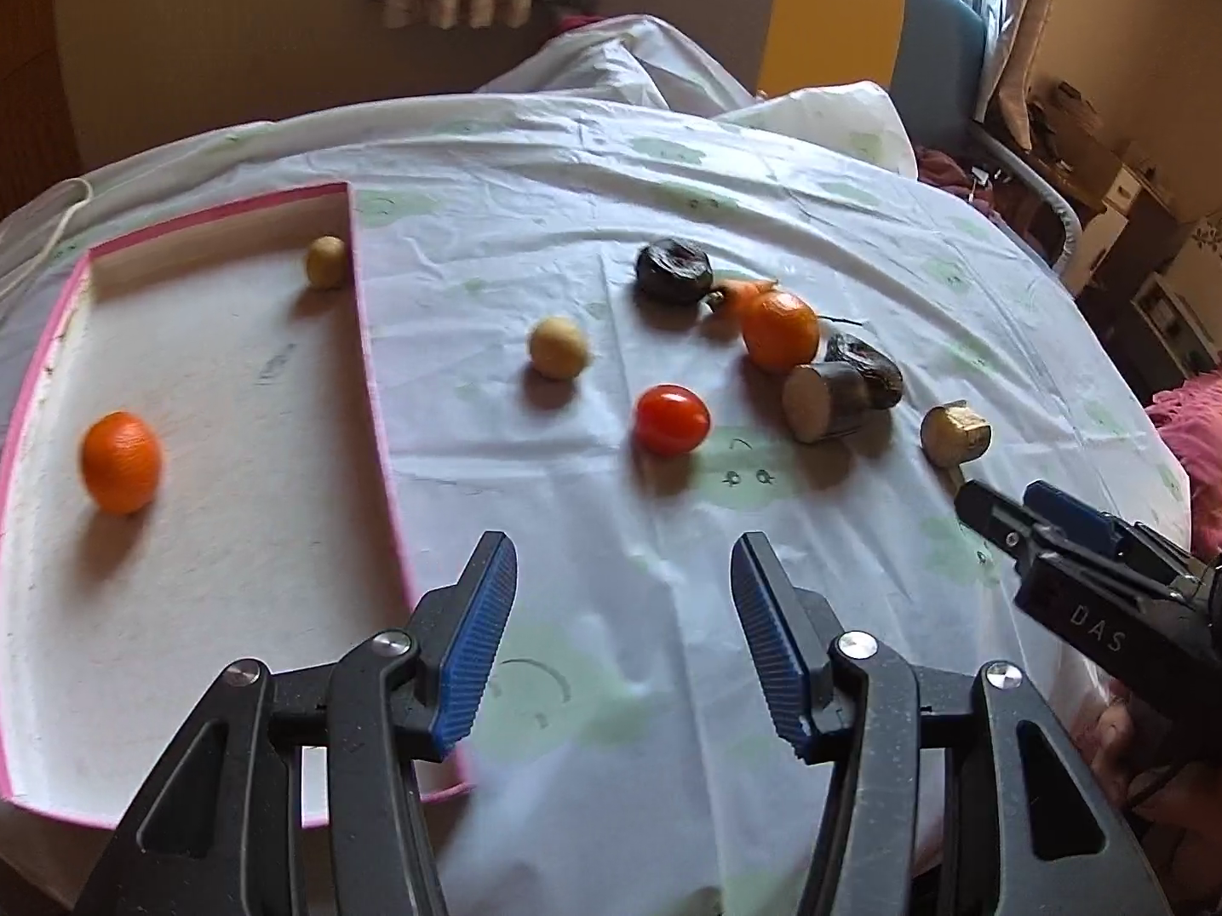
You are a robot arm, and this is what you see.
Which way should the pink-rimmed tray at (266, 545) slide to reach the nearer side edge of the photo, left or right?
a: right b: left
b
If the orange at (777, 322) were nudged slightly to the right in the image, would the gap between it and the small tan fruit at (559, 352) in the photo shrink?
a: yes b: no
b
